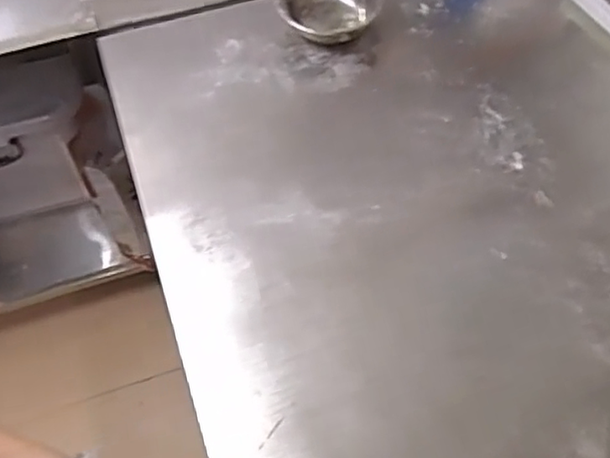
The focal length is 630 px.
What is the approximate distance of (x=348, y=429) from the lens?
25.09 inches

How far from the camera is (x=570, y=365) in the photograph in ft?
2.16

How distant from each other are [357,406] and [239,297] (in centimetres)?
17.8

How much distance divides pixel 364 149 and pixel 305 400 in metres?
0.32

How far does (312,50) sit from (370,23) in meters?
0.09

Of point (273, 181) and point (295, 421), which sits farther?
point (273, 181)

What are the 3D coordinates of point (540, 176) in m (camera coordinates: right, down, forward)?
(0.295, -0.064, 0.778)

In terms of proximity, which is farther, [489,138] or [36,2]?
[36,2]

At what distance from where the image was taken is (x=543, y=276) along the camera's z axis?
71.1cm

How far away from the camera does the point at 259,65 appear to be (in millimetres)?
866

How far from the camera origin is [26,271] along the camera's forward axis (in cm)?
143.7

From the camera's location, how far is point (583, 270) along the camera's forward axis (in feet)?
2.34

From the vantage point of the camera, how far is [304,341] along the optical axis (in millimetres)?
681

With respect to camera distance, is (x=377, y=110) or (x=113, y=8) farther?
(x=113, y=8)

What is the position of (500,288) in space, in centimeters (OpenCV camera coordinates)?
(22.2, 6.8, 70.3)

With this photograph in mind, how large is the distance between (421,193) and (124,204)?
2.284ft

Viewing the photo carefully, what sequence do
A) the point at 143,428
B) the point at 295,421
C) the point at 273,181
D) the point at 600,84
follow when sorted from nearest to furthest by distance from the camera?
the point at 295,421, the point at 273,181, the point at 600,84, the point at 143,428

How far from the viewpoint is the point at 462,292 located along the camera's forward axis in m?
0.70

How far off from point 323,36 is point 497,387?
51.5 centimetres

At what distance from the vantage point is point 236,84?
2.807ft

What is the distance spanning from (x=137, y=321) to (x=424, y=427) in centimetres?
98.7

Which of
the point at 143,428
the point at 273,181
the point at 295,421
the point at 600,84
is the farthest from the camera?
the point at 143,428

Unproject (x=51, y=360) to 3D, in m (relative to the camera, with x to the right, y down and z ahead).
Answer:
(-0.572, 0.298, 1.442)
